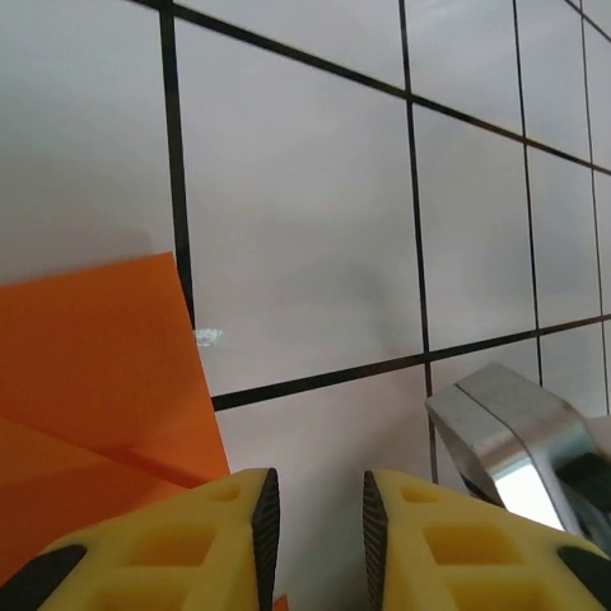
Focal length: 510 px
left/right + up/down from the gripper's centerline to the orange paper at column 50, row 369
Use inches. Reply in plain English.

2.2 inches left and 0.6 inches up to line up with the orange paper at column 50, row 369.

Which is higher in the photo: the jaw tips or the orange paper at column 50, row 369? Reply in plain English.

The orange paper at column 50, row 369 is higher in the photo.

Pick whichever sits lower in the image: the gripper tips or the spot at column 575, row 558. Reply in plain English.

The spot at column 575, row 558 is lower in the image.

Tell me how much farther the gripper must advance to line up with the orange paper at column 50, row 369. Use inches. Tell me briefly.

Looks like 0.6 inches.

